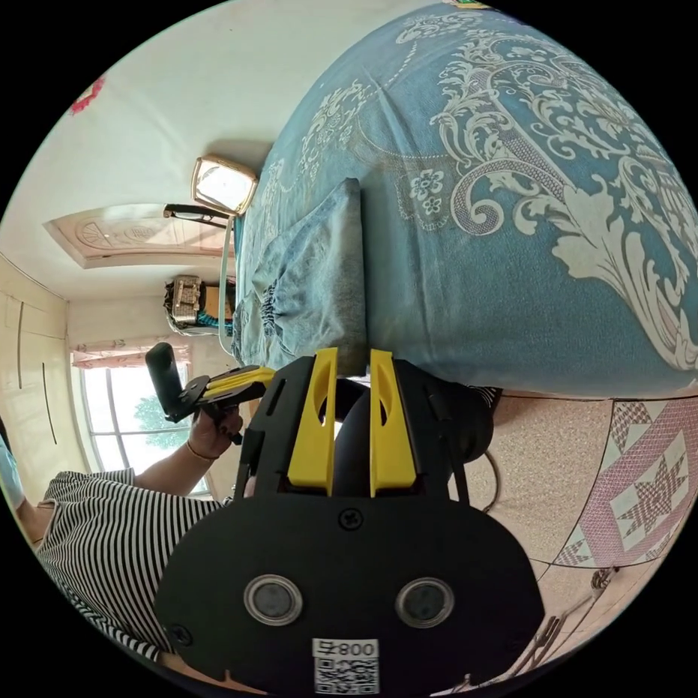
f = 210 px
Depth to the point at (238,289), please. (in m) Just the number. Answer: 1.076
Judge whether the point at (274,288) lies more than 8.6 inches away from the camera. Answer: Yes.
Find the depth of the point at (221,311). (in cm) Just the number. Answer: 109.2
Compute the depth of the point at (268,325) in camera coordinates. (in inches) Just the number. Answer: 18.0
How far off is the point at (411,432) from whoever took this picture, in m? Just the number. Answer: 0.072
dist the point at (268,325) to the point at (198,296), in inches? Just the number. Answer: 93.0
